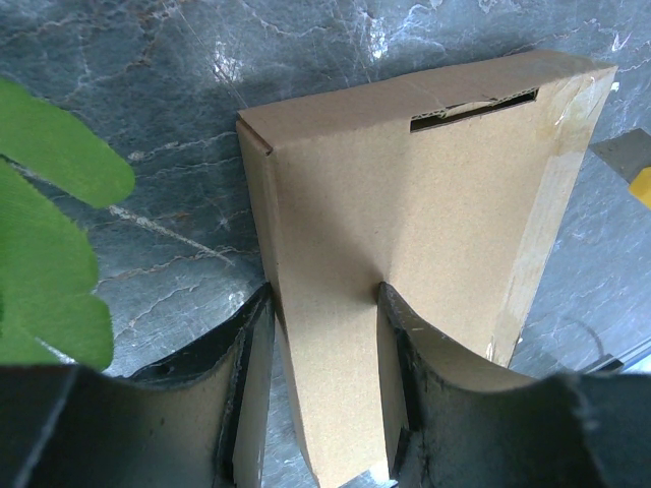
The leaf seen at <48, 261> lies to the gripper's left.
